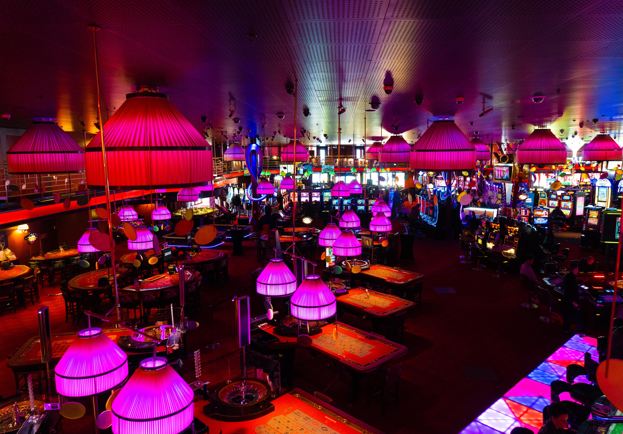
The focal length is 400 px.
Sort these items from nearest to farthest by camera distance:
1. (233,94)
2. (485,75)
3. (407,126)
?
(485,75), (233,94), (407,126)

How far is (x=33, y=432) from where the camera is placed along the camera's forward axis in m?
4.66

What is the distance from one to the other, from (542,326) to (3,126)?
49.4 feet

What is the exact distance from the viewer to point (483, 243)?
15758 millimetres

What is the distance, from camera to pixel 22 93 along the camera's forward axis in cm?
565

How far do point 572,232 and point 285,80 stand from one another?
76.5ft

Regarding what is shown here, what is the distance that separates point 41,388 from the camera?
6.76 meters

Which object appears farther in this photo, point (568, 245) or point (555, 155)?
point (568, 245)

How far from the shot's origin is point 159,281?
1084 cm

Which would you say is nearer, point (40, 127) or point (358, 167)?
point (40, 127)

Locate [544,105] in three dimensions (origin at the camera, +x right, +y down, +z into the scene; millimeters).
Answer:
(4198, -2017, 7289)

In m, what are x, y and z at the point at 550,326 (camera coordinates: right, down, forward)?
(5.80, 2.64, 9.77)

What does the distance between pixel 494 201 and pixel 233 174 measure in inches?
618

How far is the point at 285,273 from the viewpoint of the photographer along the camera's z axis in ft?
16.7

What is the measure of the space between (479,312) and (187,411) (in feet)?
31.8

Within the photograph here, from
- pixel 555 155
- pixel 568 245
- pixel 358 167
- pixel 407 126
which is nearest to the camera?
pixel 555 155

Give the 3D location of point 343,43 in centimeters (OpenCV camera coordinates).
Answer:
(28, -155, 361)

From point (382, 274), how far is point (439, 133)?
243 inches

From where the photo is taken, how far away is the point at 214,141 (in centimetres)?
1962

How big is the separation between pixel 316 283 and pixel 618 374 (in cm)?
316

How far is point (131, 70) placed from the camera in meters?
4.26

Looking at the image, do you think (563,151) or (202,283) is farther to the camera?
(202,283)

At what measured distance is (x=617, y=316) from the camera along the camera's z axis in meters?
7.90
